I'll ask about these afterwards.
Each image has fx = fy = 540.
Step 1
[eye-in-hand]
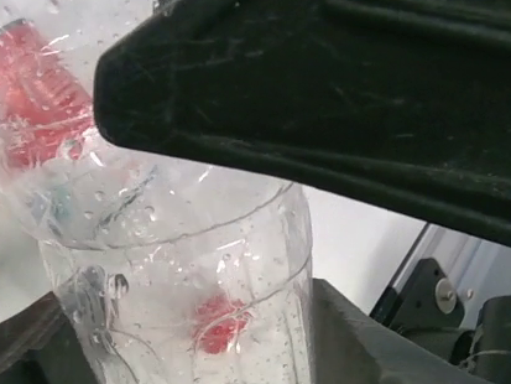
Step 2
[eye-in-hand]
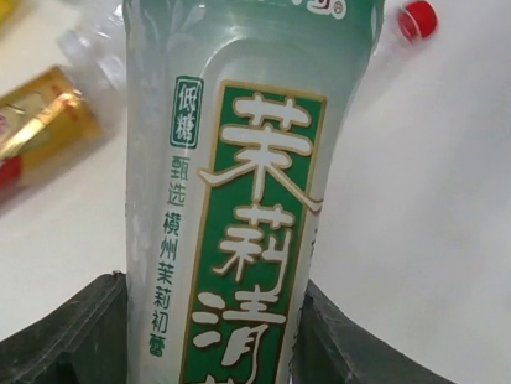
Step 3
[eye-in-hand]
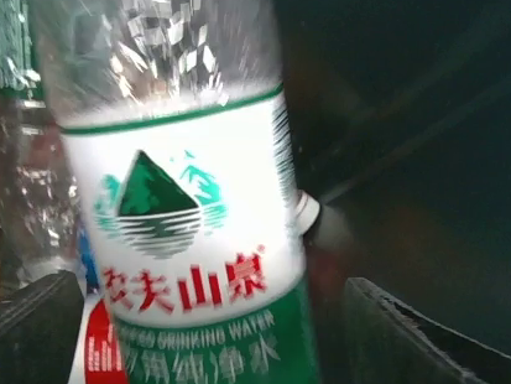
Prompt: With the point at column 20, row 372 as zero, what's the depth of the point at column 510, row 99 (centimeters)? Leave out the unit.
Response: 10.8

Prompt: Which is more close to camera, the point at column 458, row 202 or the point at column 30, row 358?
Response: point at column 30, row 358

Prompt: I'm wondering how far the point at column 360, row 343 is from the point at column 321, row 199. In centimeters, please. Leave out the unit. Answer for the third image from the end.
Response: 31.8

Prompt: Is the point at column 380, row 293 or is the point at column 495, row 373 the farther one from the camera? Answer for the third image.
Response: point at column 380, row 293

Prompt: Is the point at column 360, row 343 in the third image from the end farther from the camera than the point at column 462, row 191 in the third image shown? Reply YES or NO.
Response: NO

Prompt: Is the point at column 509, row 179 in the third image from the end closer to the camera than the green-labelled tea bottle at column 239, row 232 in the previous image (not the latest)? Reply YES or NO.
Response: YES

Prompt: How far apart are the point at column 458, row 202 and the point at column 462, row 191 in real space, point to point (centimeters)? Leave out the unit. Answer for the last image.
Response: 0.5

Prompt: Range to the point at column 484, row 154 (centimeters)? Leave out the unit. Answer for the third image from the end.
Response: 7.2

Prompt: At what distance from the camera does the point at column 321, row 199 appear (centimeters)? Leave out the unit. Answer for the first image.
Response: 40.8

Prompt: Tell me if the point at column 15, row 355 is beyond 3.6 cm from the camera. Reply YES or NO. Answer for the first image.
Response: YES

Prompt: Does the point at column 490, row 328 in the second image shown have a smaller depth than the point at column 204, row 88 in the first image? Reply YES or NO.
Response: NO

